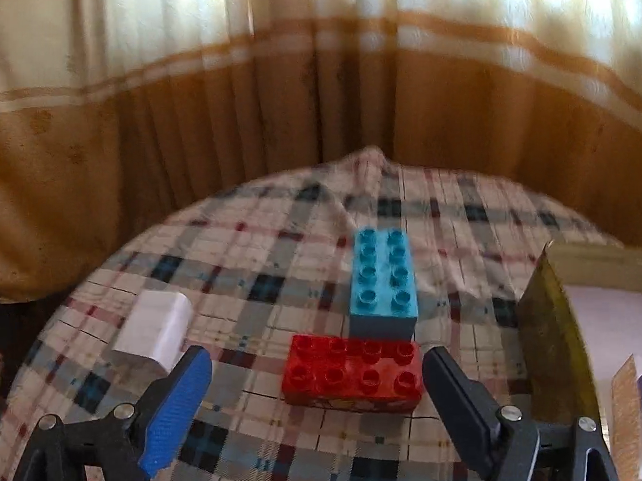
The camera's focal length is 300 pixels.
- 2 cm of clearance, enough for the turquoise studded brick? Answer yes or no.
- no
